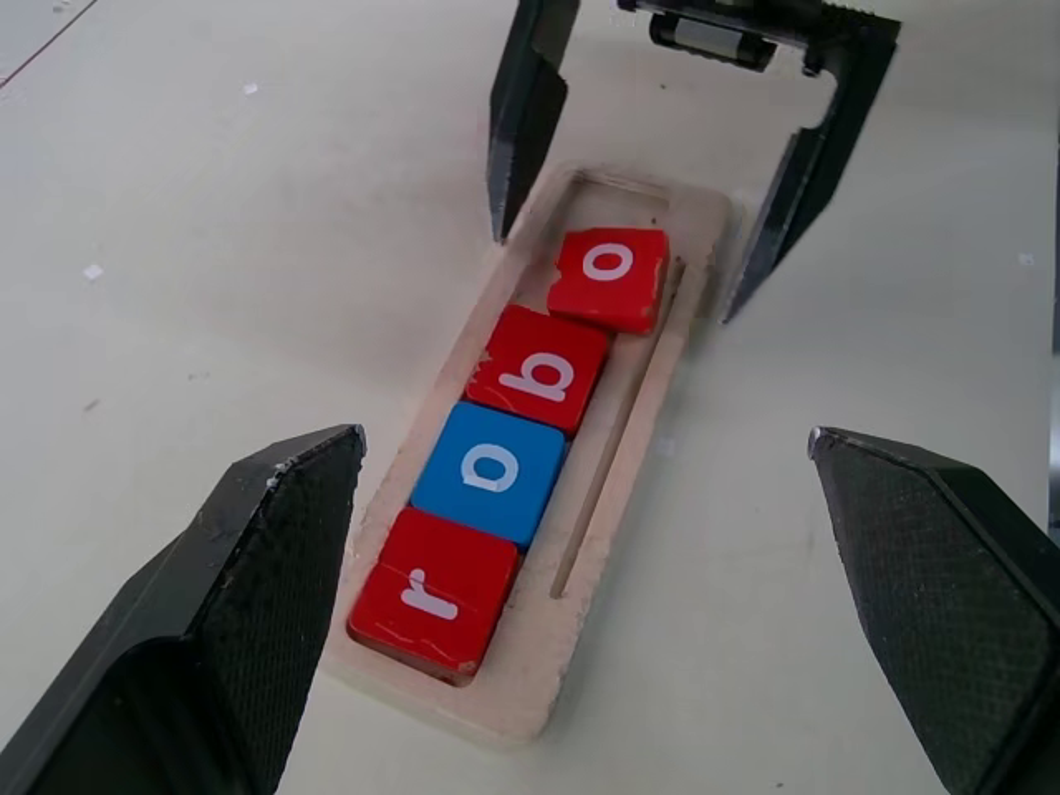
Which is wider in real life, the wooden tray at (505, 704) or the blue block at (487, 479)?
The wooden tray.
Looking at the picture, is the wooden tray at (505, 704) down or up from the blue block at (487, 479)? Just say which.
Down.
